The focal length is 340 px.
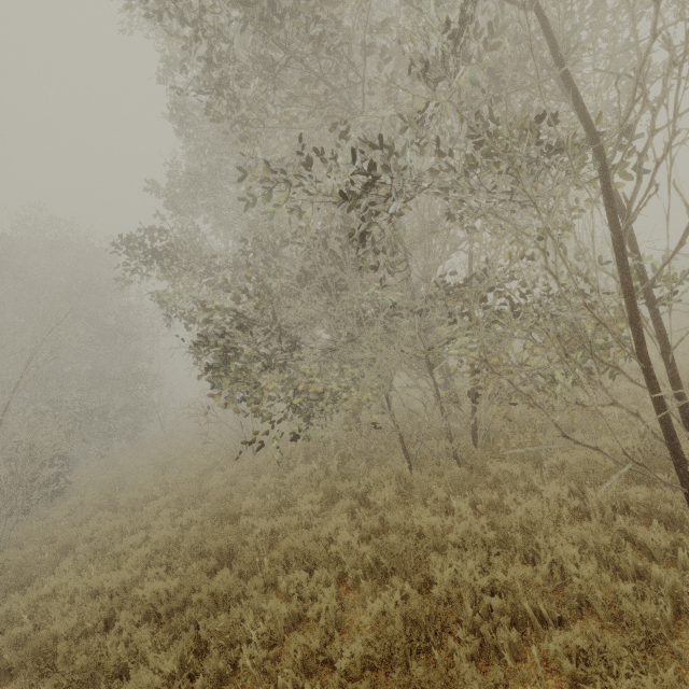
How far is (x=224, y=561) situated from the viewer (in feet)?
21.9

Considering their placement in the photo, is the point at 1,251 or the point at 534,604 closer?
the point at 534,604

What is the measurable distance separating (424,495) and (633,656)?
12.4 feet

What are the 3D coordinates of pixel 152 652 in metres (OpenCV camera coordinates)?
(-2.48, 3.98, 4.45)

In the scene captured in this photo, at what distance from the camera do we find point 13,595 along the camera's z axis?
756cm

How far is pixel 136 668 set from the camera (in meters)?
4.33

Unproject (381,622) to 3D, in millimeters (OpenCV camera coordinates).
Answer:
(423, 3168, 3922)

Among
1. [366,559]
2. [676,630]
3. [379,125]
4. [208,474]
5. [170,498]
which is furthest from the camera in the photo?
[208,474]

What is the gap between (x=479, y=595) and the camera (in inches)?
158

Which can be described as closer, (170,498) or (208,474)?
(170,498)

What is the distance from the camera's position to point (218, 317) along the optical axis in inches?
283

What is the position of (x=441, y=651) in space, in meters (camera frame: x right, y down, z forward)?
(0.99, 3.13, 3.50)

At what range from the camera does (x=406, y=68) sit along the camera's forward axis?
350 inches

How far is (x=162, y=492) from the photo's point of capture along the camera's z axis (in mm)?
11633

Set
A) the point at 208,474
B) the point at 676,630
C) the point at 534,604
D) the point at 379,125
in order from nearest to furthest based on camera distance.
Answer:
the point at 676,630 → the point at 534,604 → the point at 379,125 → the point at 208,474

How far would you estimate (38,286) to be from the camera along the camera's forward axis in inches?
825

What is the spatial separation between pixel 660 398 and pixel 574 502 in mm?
2049

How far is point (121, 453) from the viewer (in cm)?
2177

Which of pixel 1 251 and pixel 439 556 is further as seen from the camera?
pixel 1 251

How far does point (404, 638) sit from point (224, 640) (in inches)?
100

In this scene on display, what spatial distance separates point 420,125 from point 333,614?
6.42 meters

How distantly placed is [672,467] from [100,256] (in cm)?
3068

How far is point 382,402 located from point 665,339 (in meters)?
4.52
